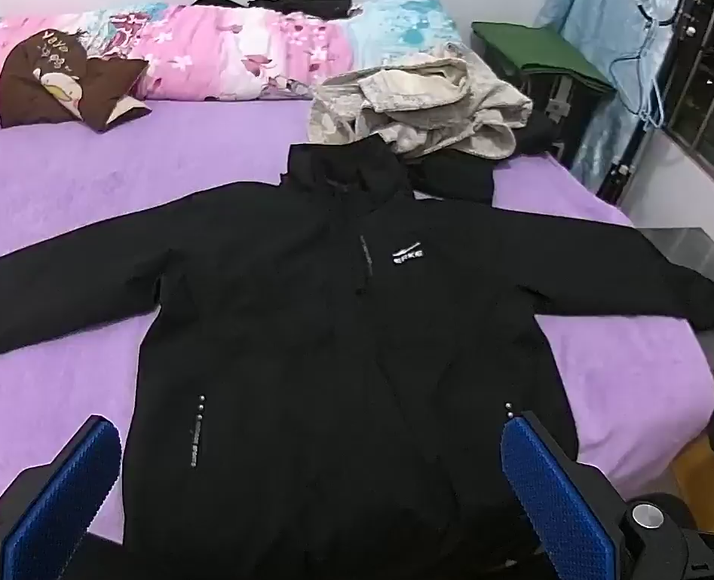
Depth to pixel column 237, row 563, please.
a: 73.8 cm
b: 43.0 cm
b
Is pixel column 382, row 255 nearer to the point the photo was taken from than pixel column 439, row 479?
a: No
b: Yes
a
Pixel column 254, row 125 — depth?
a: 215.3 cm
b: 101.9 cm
b
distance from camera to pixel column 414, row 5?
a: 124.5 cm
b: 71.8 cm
a
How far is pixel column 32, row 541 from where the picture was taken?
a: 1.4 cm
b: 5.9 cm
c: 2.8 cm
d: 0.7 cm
b
